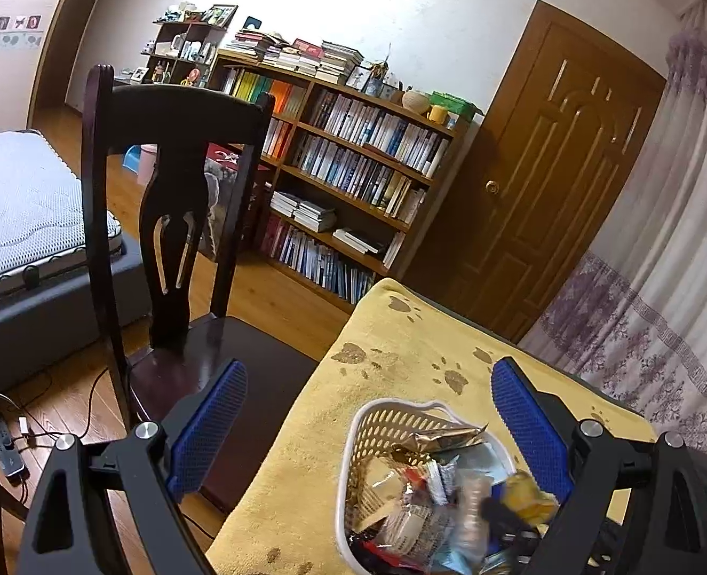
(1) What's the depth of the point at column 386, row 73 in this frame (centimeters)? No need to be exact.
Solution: 140 cm
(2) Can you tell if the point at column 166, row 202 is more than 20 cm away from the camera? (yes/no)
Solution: yes
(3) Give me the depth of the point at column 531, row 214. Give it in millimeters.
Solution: 1520 mm
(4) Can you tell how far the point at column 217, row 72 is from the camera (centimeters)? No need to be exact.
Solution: 169 cm
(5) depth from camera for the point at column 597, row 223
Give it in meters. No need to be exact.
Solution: 1.38 m
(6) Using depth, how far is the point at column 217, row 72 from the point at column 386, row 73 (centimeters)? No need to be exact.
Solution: 116 cm
